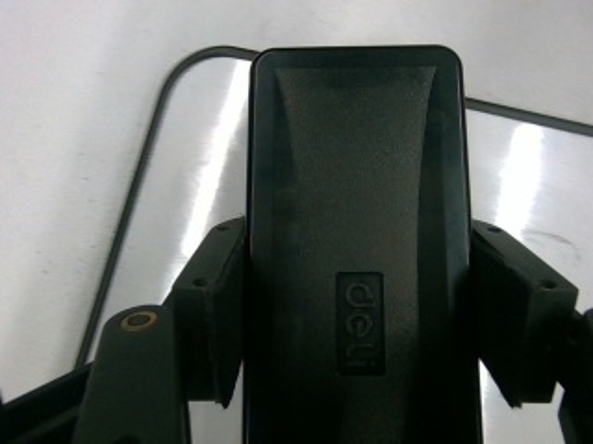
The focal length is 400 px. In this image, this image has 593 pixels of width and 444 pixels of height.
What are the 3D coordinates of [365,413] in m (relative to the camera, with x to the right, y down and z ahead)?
(0.013, 0.035, 0.072)

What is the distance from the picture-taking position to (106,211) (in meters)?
0.129

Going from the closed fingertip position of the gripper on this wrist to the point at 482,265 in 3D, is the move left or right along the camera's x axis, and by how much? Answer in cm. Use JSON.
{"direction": "right", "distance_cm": 1.9}

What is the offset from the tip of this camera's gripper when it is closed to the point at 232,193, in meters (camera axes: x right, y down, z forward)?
(-0.035, -0.016, 0.009)

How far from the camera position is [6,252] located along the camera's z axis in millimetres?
131

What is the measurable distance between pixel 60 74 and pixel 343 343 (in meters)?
0.128

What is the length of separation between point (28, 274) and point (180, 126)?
6.6 cm

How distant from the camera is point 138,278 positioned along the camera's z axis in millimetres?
122

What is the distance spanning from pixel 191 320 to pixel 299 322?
0.021 meters

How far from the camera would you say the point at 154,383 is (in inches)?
2.03

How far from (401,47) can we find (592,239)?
0.079 metres

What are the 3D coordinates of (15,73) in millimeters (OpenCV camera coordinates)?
(-93, -50, 139)

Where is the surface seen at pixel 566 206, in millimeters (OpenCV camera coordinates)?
(77, -5, 110)

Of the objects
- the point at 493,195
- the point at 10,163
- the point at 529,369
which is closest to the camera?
the point at 529,369

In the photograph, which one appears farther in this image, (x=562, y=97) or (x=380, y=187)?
(x=562, y=97)

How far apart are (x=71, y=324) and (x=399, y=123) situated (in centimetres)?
11.2

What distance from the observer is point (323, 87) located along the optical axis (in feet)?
0.269

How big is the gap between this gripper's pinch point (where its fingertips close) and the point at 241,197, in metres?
0.036

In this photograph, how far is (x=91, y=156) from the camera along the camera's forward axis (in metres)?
0.132

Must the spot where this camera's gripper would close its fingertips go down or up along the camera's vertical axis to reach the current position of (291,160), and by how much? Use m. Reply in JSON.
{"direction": "up", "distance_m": 0.020}

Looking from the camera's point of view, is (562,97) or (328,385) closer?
(328,385)

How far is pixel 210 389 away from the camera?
0.219 feet

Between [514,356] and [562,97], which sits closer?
[514,356]

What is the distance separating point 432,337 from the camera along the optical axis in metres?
0.074

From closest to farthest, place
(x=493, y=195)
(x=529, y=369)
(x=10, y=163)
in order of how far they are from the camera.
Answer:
(x=529, y=369) < (x=493, y=195) < (x=10, y=163)

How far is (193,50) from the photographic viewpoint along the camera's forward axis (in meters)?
0.132

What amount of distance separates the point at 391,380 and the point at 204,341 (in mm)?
35
